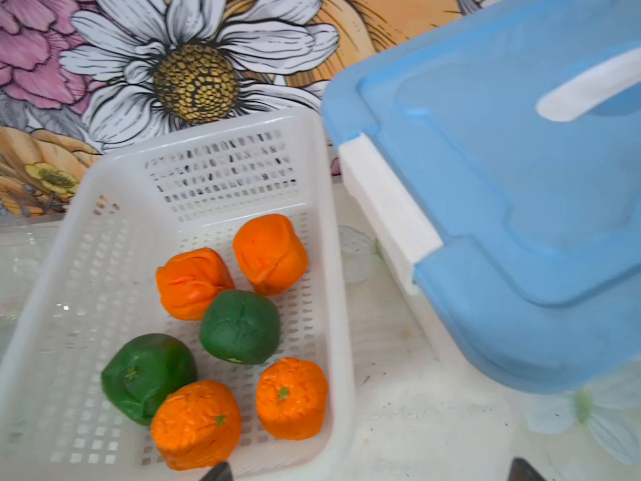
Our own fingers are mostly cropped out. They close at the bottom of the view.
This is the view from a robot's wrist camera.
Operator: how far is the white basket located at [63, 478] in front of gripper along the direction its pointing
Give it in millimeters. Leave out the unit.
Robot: 92
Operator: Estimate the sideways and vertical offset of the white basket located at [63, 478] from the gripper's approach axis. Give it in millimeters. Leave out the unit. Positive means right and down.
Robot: (-225, 136)
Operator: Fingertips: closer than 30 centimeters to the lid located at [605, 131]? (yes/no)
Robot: Yes.
